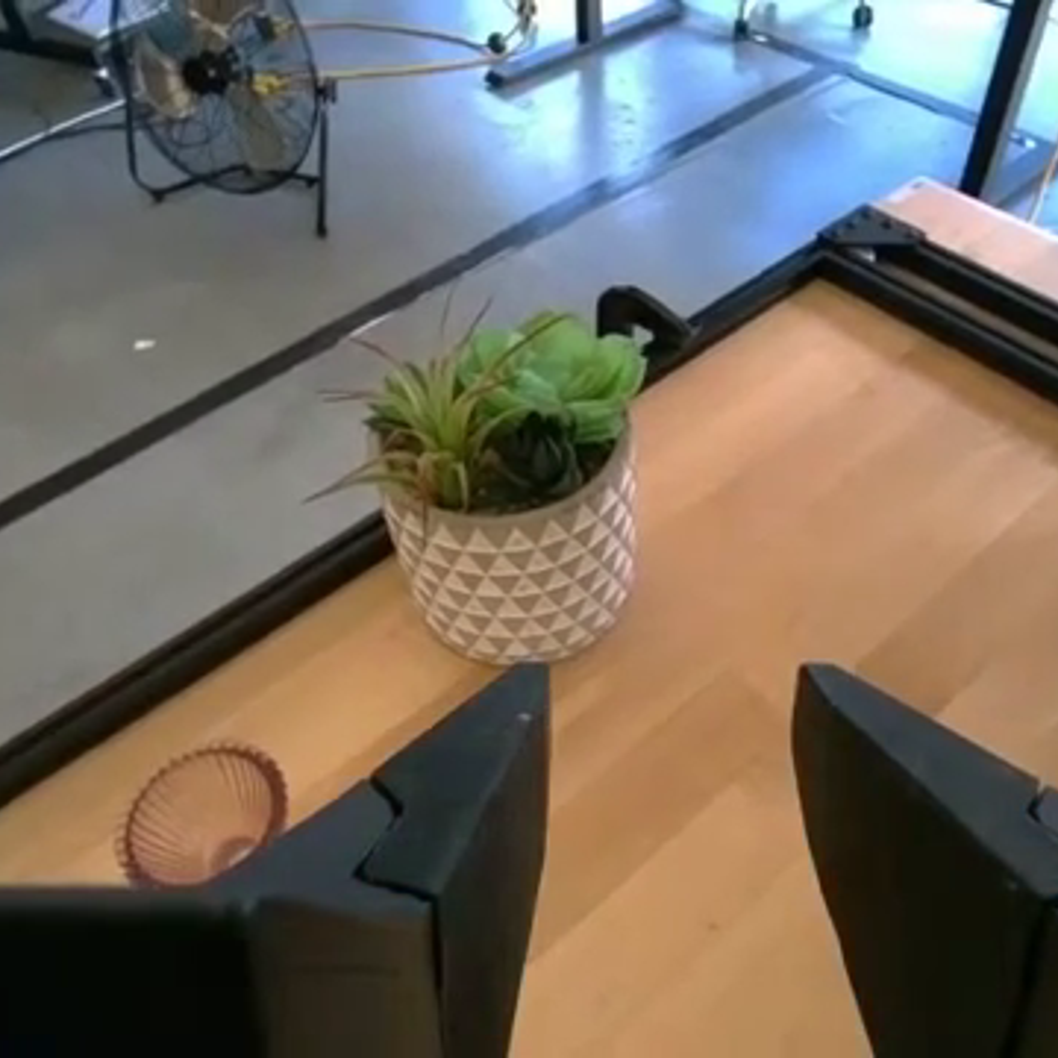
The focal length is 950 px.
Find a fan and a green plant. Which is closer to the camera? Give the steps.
Fan: at (221, 72), depth: about 226.8 cm
Green plant: at (486, 430), depth: about 42.6 cm
Comparison: 42.6 < 226.8
Answer: green plant
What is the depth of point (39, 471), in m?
1.91
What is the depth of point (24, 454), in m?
1.95
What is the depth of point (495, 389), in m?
0.43
